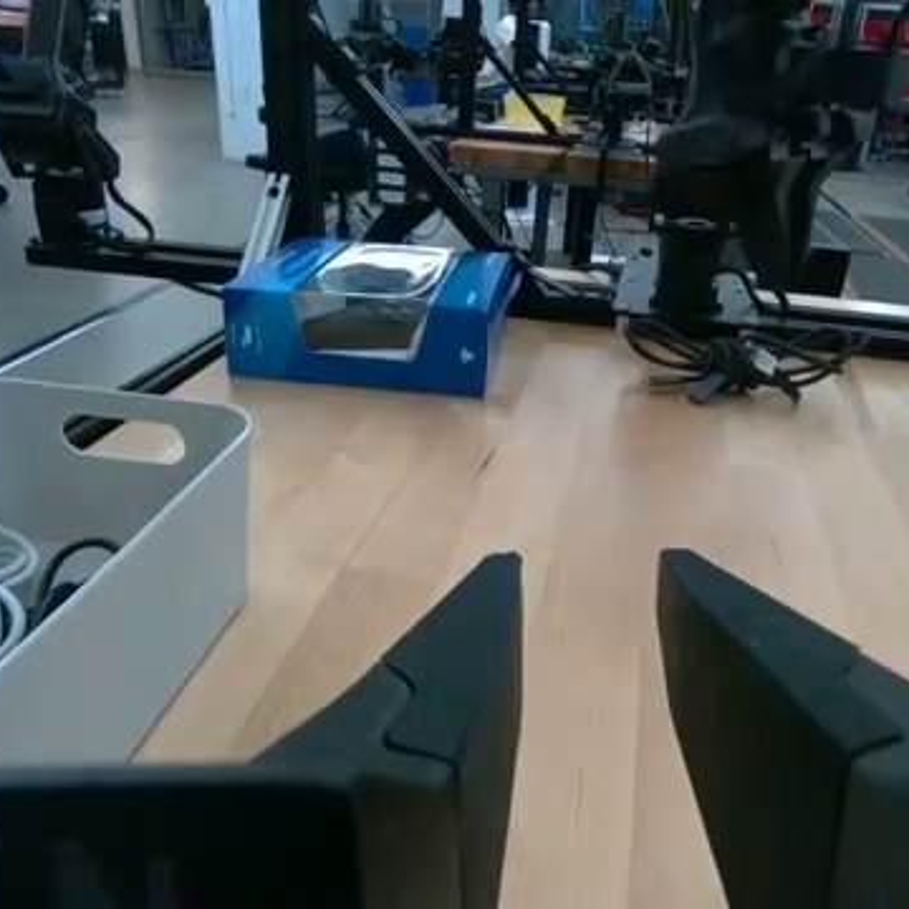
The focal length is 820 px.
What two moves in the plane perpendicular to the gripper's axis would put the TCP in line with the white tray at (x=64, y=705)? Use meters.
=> Move 0.141m left and 0.091m down.
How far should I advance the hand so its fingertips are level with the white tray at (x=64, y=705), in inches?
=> 3.7in forward.
